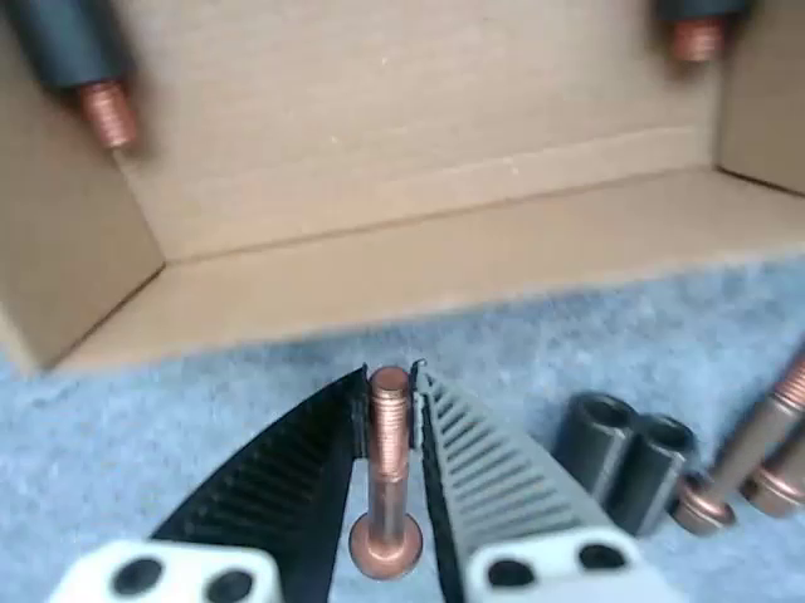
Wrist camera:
the hex bolt at (702, 511) vs the cardboard box at (356, 162) closest: The cardboard box
max dimension of the copper bolt at (105, 103): 0.5 in
the copper bolt at (105, 103) camera depth: 4.5 in
